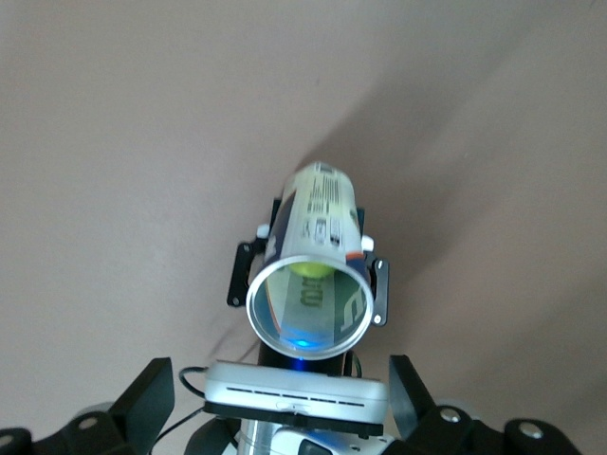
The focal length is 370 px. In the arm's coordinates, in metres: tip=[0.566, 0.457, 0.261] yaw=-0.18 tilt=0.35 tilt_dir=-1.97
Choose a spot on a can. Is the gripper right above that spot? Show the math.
Can: pixel (308, 296)
Spot straight below the gripper: (312, 177)
Gap right in the image ~ 0.005 m
Gap up in the image ~ -0.047 m
Image right, in the arm's axes = (cos(yaw), sin(yaw)) = (cos(-0.18), sin(-0.18)) = (0.984, -0.179)
Image up, in the arm's axes = (-sin(yaw), cos(yaw)) = (0.179, 0.984)
Move = gap right * image right + gap up * image up = 0.005 * (0.984, -0.179) + (-0.047) * (0.179, 0.984) = (-0.003, -0.047) m
Target = tip + move = (0.566, 0.457) + (-0.003, -0.047) = (0.563, 0.410) m
Length of the move = sqrt((-0.003)**2 + (-0.047)**2) = 0.047 m
Lined up (within 0.02 m)? 0.047 >= 0.02, so no
